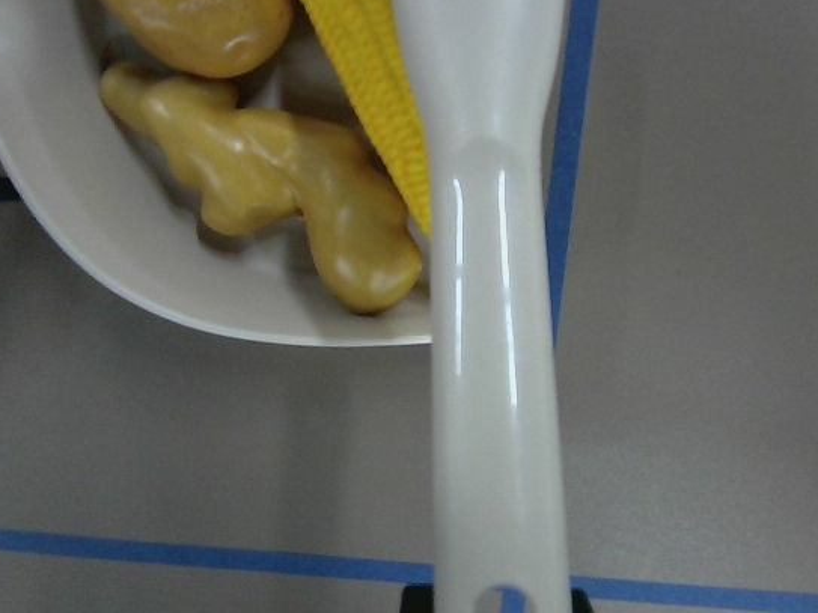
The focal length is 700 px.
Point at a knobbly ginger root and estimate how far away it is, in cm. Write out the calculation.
Location: (261, 167)
Edges: (103, 76), (420, 259)
Apparent size = √((420 - 103)² + (259 - 76)²) = 366 px
Actual size ≈ 13.2 cm
Depth = focal length · actual size / apparent size = 700 · 13.2 / 366 = 25.2 cm
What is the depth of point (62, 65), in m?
0.243
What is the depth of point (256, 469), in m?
0.297
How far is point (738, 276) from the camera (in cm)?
27.7
